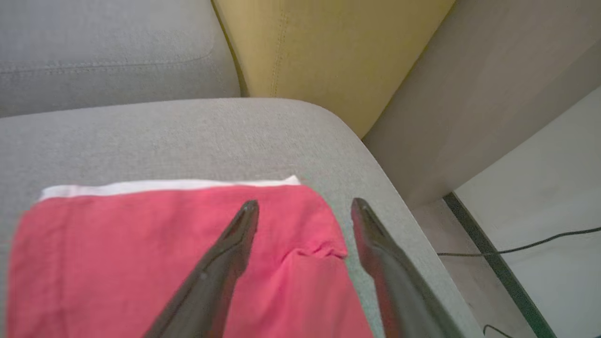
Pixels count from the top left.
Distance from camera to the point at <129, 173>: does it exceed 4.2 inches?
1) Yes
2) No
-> 1)
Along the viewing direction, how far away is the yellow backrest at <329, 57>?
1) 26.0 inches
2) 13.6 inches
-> 2)
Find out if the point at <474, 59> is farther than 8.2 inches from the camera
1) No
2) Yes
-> 2)
